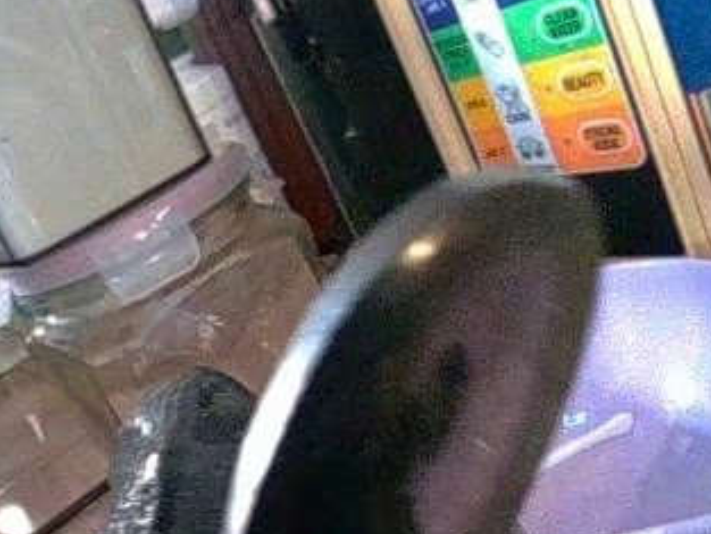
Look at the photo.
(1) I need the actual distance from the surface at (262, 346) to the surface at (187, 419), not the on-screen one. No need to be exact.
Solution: 29 cm
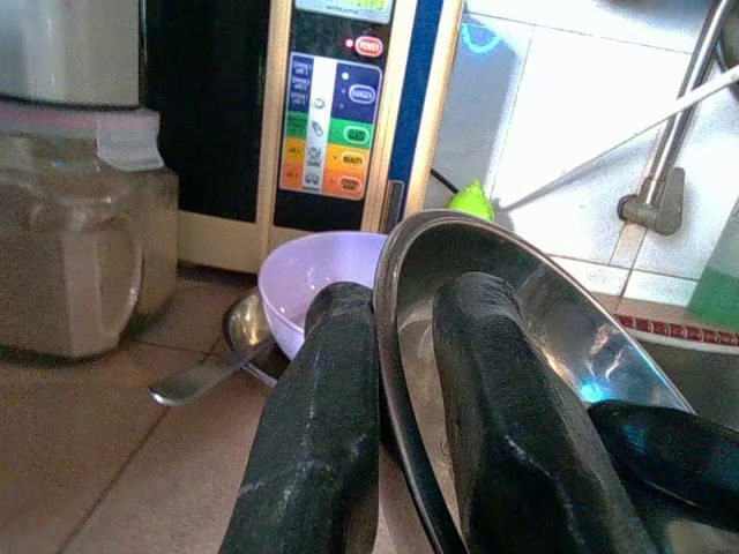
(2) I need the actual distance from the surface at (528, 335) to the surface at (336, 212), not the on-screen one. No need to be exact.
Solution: 31 cm
